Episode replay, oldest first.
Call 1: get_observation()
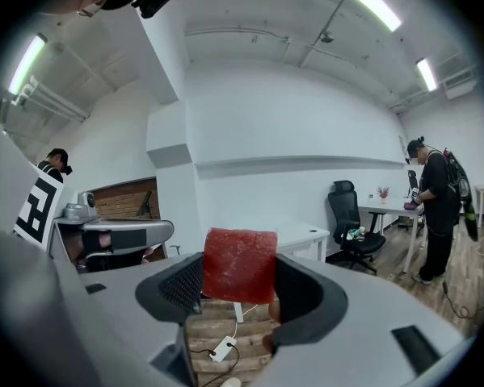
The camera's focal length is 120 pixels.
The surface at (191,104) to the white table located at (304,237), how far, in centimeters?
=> 168.8 centimetres
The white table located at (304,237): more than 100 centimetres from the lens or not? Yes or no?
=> No
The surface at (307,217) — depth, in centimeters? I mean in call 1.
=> 137.1 centimetres
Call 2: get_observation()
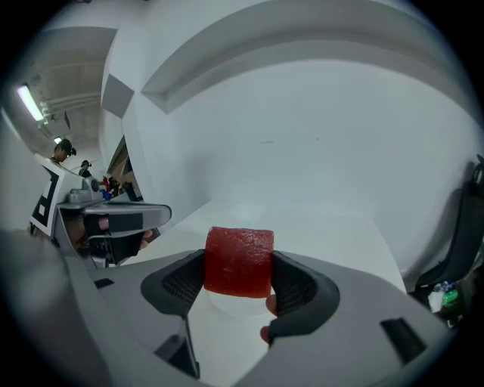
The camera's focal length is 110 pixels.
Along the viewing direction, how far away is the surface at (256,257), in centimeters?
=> 8.4 centimetres
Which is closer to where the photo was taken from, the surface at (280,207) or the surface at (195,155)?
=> The surface at (280,207)
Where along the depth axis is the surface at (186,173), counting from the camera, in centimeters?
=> 65.6 centimetres
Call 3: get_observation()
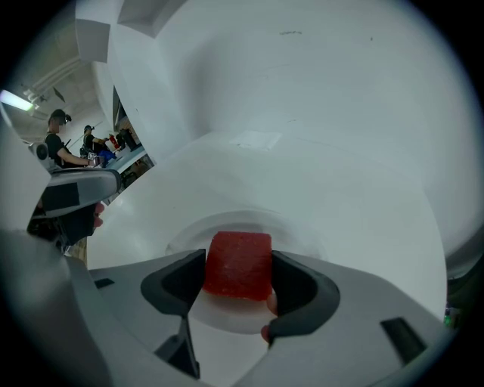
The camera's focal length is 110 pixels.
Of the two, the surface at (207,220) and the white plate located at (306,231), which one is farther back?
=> The surface at (207,220)
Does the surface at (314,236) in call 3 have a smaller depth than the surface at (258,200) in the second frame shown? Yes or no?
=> Yes
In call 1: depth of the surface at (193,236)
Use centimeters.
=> 107.4 centimetres
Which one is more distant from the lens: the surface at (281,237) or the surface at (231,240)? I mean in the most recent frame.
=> The surface at (281,237)
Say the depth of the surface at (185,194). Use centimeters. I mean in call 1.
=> 107.7 centimetres
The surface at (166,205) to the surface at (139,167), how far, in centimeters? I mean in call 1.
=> 53.5 centimetres
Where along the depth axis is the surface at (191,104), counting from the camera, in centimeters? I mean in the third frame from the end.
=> 112.3 centimetres
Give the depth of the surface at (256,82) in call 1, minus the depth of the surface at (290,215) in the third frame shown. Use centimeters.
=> 105.2 centimetres
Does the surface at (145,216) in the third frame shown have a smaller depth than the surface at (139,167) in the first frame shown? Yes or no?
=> Yes
